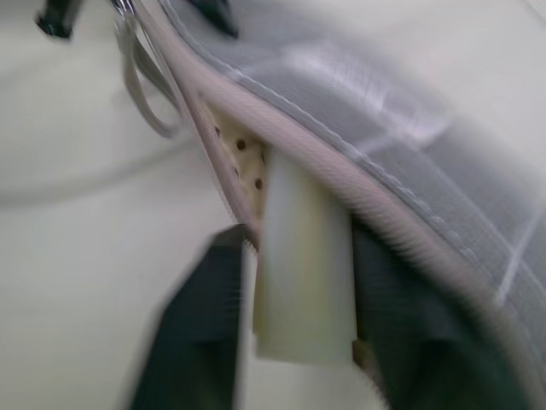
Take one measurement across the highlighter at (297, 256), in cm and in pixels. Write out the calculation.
Actual size ≈ 2.1 cm
Opposite edges: (259, 254), (352, 260)
Size in the image = √((352 − 259)² + (260 − 254)²) = 93 px
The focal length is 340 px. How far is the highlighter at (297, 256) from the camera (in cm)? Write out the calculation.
Depth = focal length × actual size ÷ size in the image = 340 × 2.1 ÷ 93 = 7.7 cm
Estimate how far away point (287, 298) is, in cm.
7.5
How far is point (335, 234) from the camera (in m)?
0.076
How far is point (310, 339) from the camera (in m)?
0.072
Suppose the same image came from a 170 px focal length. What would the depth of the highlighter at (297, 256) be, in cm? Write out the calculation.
Depth = focal length × actual size ÷ size in the image = 170 × 2.1 ÷ 93 = 3.8 cm
